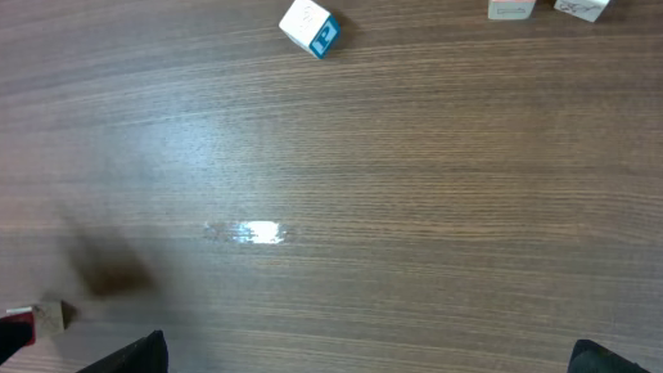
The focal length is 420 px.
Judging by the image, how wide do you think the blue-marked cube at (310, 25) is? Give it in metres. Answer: 0.041 m
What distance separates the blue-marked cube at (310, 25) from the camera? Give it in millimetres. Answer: 314 mm
